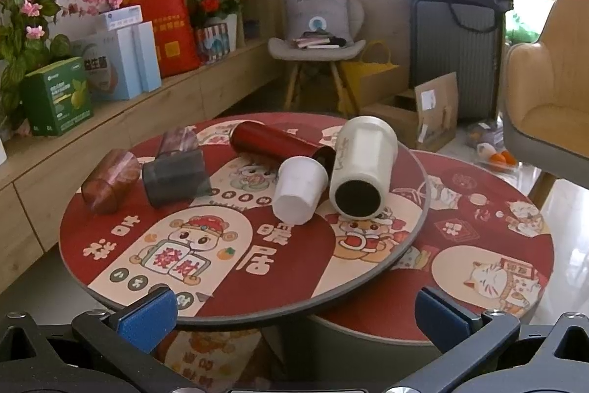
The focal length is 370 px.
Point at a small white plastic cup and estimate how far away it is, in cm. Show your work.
Position in the image: (304, 178)
Opposite edges: (282, 222), (311, 158)
Apparent size = √((311 − 282)² + (222 − 158)²) = 70 px
True size ≈ 8.9 cm
Distance = focal length × true size ÷ apparent size = 370 × 8.9 ÷ 70 = 47.0 cm
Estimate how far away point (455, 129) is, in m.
1.694
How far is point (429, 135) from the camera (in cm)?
149.5
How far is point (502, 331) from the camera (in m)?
0.076
